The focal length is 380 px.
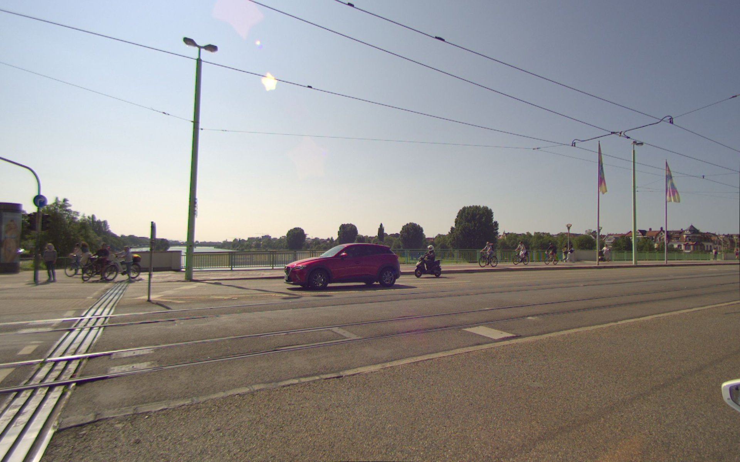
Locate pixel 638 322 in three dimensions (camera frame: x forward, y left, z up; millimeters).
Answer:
(6851, -4801, -1533)

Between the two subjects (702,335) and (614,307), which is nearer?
(702,335)

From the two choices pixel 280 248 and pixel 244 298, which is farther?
pixel 280 248

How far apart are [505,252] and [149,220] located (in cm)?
2873

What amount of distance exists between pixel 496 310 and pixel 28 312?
30.4 ft

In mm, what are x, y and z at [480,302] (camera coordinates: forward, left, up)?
(8808, -2501, -1524)

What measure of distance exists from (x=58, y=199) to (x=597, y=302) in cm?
5241

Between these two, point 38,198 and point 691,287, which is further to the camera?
point 38,198

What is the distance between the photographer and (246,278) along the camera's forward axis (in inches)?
638

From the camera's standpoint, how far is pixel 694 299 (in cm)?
946

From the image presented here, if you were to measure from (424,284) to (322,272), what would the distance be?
3.43 m

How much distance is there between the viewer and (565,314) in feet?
24.1

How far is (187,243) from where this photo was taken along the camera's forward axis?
17.5 m

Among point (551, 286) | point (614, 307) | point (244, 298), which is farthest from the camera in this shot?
point (551, 286)

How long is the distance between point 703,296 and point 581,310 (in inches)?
194

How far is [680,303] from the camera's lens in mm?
8845

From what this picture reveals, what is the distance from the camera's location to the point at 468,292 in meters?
10.6

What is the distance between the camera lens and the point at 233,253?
73.6 feet

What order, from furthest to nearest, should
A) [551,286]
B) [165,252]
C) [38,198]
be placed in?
[165,252] > [38,198] > [551,286]

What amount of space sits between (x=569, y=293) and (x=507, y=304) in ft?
10.0

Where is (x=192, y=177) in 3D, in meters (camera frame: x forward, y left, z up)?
(17.64, 8.38, 2.52)

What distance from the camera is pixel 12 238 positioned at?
1066 inches

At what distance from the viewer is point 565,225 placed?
37.1 m
